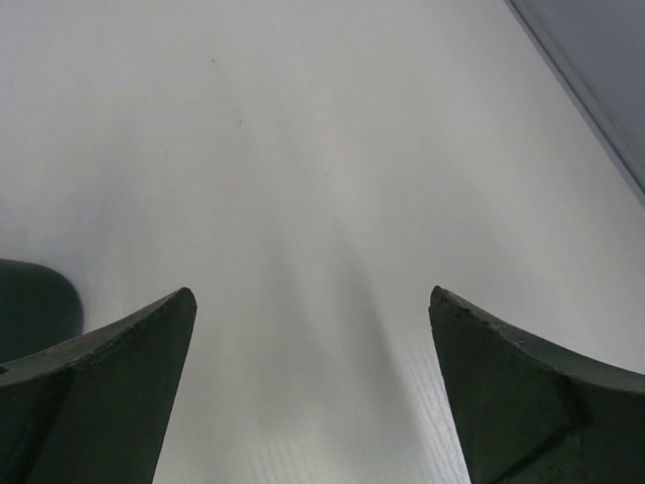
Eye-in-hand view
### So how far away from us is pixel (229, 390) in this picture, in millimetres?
230mm

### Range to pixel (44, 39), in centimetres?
34.7cm

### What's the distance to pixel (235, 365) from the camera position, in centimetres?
23.5cm

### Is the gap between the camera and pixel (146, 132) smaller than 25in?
Yes

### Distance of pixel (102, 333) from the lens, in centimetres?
9.8cm

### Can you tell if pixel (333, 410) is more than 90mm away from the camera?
Yes

